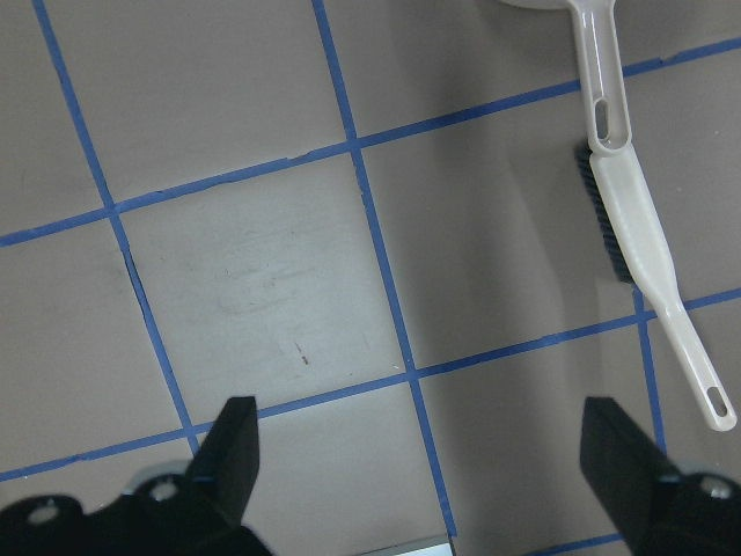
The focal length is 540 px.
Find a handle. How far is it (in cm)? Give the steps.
Location: (600, 70)
Edges: (580, 79), (620, 74)
Span in the image = sqrt((620 - 580)^2 + (79 - 74)^2) = 40 px
Real span ≈ 3.0 cm
Distance = focal length * real span / span in the image = 540 * 3.0 / 40 = 40.5 cm
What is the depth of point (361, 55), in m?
0.491
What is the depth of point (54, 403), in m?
0.551
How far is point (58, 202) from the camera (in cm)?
51.0
